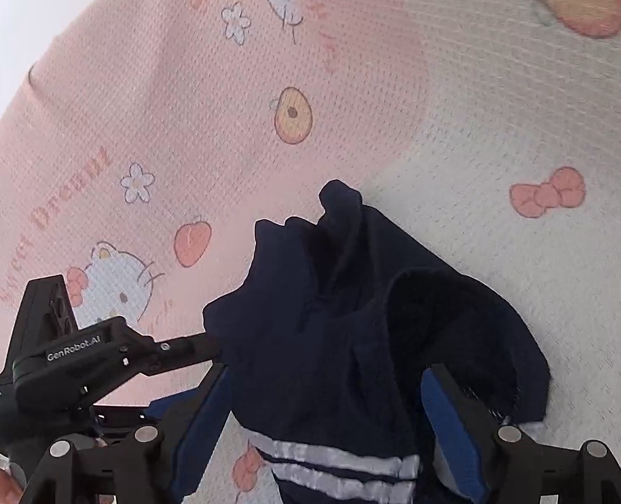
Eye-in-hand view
Q1. Estimate the distance between the camera and point (87, 420). I need it in cm. Return JSON.
A1. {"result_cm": 10.8}

Q2. What is the depth value of point (398, 315) (cm)? Return JSON.
A2. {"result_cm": 16.4}

Q3. Is the camera closer to point (138, 448) than to point (240, 448)? Return JSON.
A3. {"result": true}

Q4. In terms of distance to the camera, which is greater: point (411, 238) or point (448, 293)? Return JSON.
A4. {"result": "point (411, 238)"}

Q5. I'm wondering how far point (448, 293) is from point (352, 207). I need it in cm. Return JSON.
A5. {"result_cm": 11.6}

Q6. Taking depth into account, what's the distance between point (411, 238) and point (138, 448) (cm)? Return JSON.
A6. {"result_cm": 20.8}

Q7. Tell me how far into the scene point (352, 207) sits, measured from the camera. I need it in cm. Return JSON.
A7. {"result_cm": 25.9}

Q8. Not the pixel distance, the real one: how far is point (87, 420) from point (240, 448) (cm)? Return JSON.
A8. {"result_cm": 13.1}

